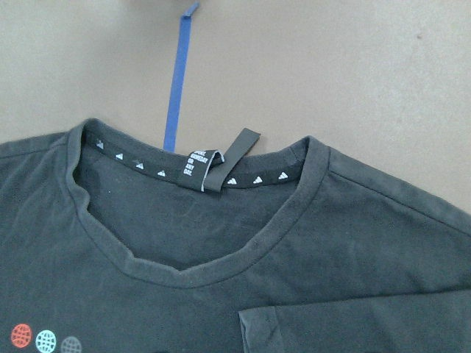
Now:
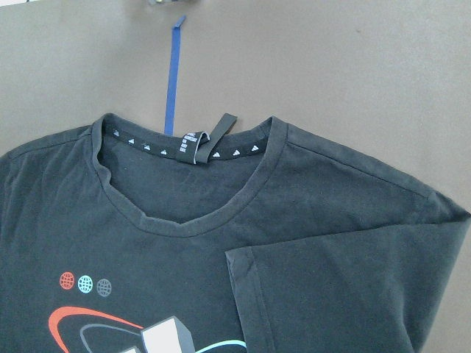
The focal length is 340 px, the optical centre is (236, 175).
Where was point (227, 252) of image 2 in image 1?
[241, 312]
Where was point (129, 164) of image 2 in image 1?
[114, 186]
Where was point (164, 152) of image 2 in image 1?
[162, 173]
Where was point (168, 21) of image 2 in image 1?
[176, 9]
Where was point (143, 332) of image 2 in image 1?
out of view
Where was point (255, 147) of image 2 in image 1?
[284, 174]
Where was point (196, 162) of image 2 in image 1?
[204, 189]
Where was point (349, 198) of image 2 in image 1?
[408, 249]
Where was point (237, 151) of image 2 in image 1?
[259, 179]
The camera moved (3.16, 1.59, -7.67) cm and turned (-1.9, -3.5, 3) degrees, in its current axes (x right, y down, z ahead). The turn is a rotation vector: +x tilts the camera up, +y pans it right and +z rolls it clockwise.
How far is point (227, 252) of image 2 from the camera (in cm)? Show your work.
Match in image 1: (241, 312)
Lens distortion: small
With the camera's turn undone = (241, 312) rotated by (1.9, 3.5, -3) degrees = (268, 299)
Disparity in y = 299 - 252 = 47 px
Pixels from centre = 299 - 175 = 124 px
Depth = (focal length * move down - pixels from centre * move ahead) / disparity = (340 * 1.59 - 124 * (-7.67)) / 47 = (540.6 - (-951.08)) / 47 = 1491.68 / 47 = 31.7 cm
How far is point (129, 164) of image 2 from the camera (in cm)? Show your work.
Match in image 1: (114, 186)
Lens distortion: small
With the camera's turn undone = (114, 186) rotated by (1.9, 3.5, -3) degrees = (137, 180)
Disparity in y = 180 - 164 = 16 px
Pixels from centre = 180 - 175 = 5 px
Depth = (focal length * move down - pixels from centre * move ahead) / disparity = (340 * 1.59 - 5 * (-7.67)) / 16 = (540.6 - (-38.35)) / 16 = 578.95 / 16 = 36.2 cm
